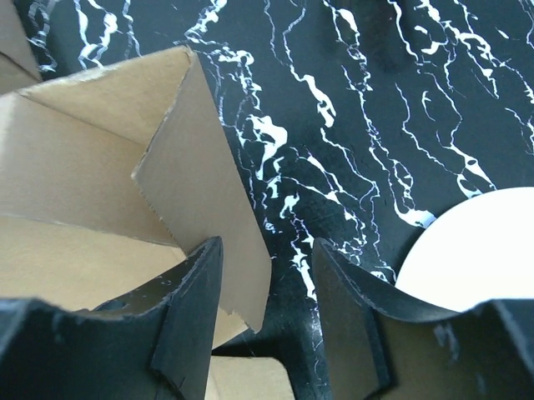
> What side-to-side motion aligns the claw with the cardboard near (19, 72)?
left by 21.4cm
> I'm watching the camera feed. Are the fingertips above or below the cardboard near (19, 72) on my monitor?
below
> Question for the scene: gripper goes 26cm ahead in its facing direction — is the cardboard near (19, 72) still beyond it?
no
